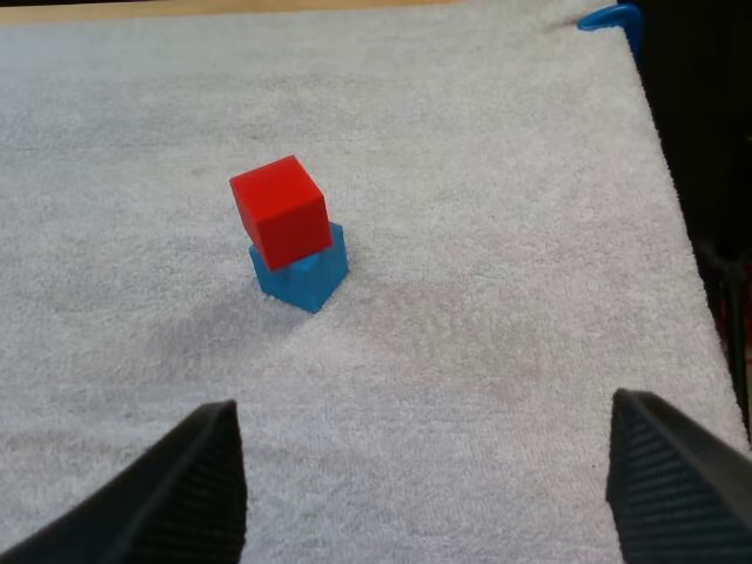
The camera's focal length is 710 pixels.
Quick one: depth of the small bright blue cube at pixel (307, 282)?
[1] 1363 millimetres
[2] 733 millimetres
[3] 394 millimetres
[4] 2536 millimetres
[3]
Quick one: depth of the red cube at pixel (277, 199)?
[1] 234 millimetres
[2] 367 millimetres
[2]
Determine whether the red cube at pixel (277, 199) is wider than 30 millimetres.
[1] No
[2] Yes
[2]
